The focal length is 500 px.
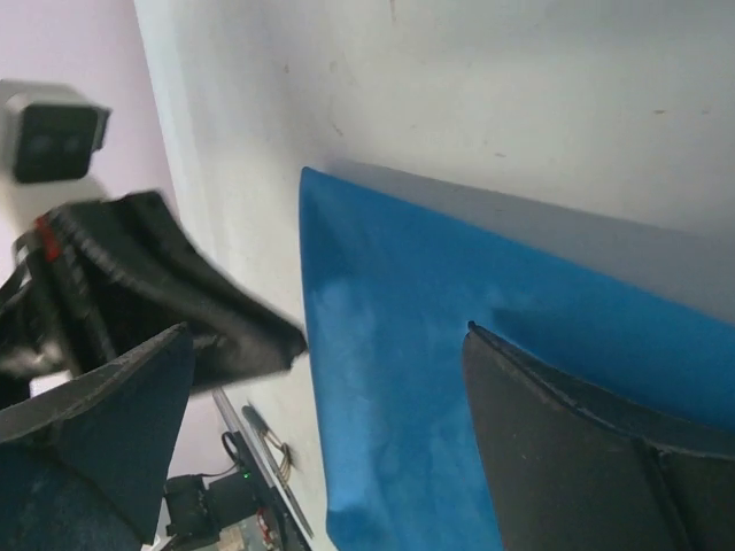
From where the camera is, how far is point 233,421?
788mm

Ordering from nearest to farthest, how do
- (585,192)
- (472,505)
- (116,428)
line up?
(116,428)
(585,192)
(472,505)

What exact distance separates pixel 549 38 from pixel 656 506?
4.12 inches

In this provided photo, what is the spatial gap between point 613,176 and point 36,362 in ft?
0.898

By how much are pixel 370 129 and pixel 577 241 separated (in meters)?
0.104

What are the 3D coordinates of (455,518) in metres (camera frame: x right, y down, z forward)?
(0.037, 0.103, 0.212)

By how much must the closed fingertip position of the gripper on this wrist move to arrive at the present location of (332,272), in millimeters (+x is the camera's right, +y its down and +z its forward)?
(-5, -18, 99)

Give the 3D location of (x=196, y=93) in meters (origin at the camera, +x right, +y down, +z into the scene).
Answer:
(-0.161, -0.171, 0.453)

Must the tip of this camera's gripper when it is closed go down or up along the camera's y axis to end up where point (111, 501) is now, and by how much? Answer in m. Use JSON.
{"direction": "down", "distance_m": 0.025}

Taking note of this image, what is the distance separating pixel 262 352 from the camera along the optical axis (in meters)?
0.206

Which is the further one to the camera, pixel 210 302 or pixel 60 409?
pixel 210 302

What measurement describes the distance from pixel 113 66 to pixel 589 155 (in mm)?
778

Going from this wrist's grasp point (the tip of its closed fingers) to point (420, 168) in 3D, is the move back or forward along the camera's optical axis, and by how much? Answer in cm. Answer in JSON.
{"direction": "forward", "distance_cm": 3.2}

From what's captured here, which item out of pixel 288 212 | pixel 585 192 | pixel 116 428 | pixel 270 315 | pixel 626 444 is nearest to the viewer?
pixel 626 444

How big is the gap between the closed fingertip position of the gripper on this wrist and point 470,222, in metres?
0.059

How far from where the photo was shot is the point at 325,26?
0.214 metres

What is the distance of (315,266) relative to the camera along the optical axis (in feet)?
0.842

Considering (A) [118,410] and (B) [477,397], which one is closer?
(A) [118,410]

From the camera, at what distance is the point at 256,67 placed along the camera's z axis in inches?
11.78

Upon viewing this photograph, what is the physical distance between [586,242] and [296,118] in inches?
7.18

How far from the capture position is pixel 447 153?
166 millimetres

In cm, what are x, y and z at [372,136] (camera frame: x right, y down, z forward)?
(0.2, -5.7, 20.3)

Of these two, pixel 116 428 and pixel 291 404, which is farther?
pixel 291 404

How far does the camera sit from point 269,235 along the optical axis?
364 millimetres

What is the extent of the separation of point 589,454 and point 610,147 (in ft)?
0.235

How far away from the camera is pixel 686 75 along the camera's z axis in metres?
0.099

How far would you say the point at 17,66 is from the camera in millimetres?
645
